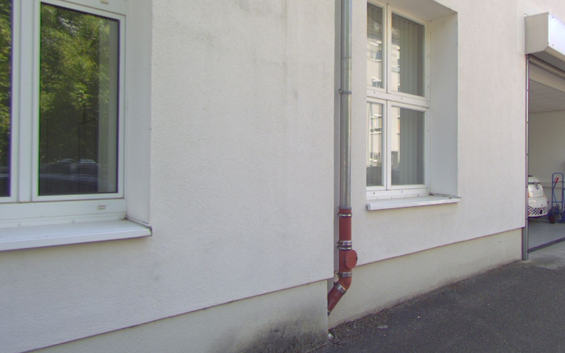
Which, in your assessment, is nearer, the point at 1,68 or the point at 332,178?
the point at 332,178

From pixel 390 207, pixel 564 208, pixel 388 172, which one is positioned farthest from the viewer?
pixel 564 208

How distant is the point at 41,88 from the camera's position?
2.51 metres

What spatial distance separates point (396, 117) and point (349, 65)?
1.97 meters

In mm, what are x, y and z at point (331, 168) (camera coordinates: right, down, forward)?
(449, -74, 3698)

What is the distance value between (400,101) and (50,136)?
3.82m

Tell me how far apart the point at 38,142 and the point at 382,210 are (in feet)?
9.86

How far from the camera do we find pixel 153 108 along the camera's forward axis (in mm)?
2502

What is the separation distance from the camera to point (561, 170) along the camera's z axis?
448 inches

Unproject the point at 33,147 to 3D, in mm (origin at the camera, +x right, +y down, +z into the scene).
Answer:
(-1463, -169, 2491)

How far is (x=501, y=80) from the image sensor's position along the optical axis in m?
5.80

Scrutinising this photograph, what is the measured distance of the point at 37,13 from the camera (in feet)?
8.19

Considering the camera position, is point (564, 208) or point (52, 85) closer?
point (52, 85)

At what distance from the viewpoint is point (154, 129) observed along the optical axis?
2492mm

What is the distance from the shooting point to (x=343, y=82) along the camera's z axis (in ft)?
12.0

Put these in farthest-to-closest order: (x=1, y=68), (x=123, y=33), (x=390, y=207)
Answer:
(x=1, y=68), (x=390, y=207), (x=123, y=33)

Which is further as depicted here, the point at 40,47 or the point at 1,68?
the point at 1,68

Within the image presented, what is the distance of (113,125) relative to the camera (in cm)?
273

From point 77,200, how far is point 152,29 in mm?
1126

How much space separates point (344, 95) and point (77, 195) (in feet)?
7.40

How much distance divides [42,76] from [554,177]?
12.3 meters

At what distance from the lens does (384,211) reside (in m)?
4.17

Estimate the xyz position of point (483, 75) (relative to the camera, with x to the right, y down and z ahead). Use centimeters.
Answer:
(274, -133, 547)
